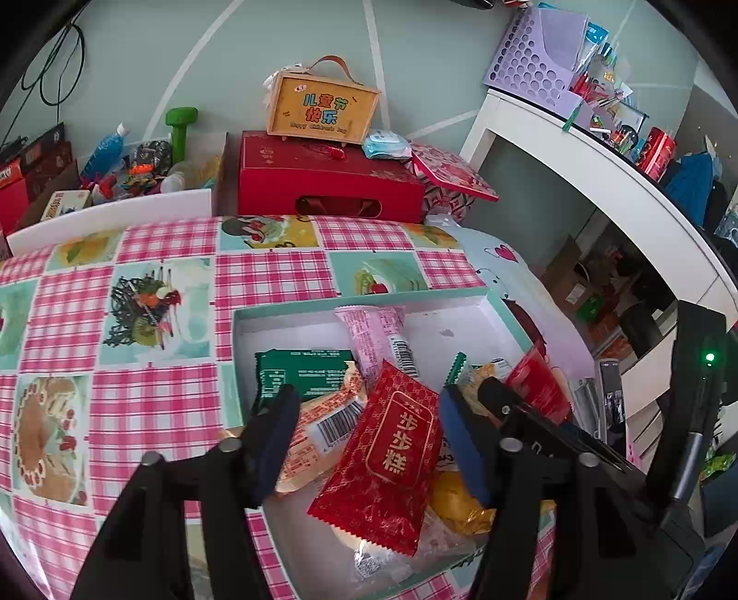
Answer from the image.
Looking at point (505, 274) and point (177, 241), the one further back is point (505, 274).
The scene depth at point (552, 284) is 1.376 m.
By my estimate, point (193, 446) is 0.161 m from the camera.
